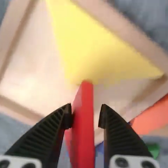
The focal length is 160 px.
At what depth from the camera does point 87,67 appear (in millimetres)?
116

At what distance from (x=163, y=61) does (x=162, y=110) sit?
1.89 inches

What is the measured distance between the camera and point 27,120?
0.15m

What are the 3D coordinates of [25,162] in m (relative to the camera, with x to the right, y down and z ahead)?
(-0.026, 0.035, 0.070)

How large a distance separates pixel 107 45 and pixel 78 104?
4.5cm

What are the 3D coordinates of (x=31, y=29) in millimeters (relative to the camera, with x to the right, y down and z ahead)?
(-35, -36, 105)

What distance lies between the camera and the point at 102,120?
0.364 ft

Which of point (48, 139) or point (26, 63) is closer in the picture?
point (48, 139)

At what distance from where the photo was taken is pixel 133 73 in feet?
0.38

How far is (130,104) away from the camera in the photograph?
0.442 feet

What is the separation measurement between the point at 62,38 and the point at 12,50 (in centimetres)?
3.8

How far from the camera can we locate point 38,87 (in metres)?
0.13

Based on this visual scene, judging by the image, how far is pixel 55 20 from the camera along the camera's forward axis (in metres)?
0.10

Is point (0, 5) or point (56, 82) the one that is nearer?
point (0, 5)

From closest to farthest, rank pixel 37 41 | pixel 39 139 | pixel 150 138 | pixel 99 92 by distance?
pixel 39 139, pixel 37 41, pixel 99 92, pixel 150 138

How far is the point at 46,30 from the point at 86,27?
27mm

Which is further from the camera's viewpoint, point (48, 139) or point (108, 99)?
point (108, 99)

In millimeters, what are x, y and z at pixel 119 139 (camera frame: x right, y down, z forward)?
(20, 31, 89)

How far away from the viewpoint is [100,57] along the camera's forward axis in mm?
110

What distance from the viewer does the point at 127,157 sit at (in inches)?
2.93

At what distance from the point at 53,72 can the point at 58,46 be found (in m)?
0.02

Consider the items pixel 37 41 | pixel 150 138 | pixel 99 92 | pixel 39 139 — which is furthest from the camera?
pixel 150 138

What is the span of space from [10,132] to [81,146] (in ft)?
0.39
